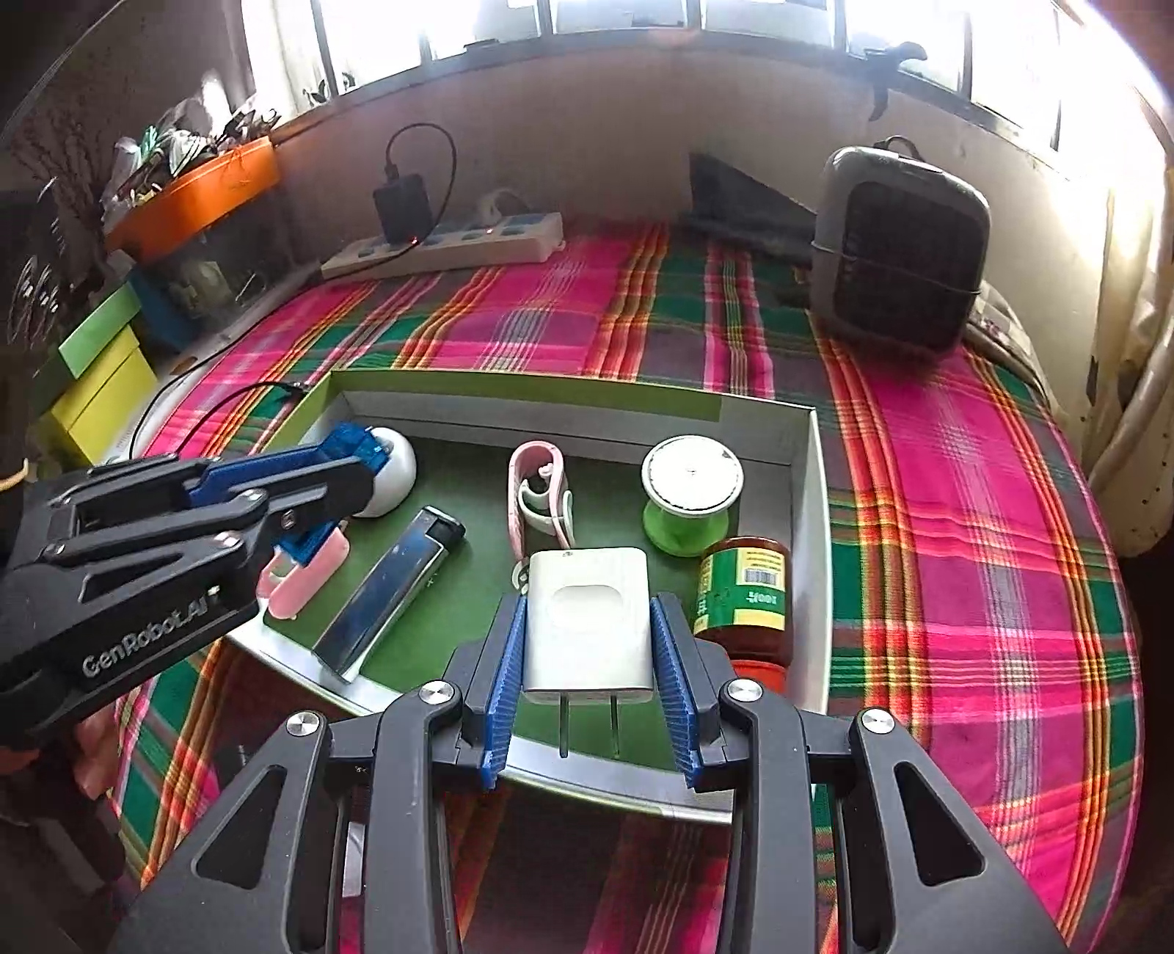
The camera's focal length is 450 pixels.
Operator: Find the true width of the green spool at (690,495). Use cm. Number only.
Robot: 3.1
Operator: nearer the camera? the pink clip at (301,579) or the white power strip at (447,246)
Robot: pink clip
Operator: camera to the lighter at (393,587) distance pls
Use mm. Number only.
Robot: 156
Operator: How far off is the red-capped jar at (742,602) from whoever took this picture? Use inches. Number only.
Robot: 4.7
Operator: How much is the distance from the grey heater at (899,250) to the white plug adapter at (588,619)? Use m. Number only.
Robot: 0.264
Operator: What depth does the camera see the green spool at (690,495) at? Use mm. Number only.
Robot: 143
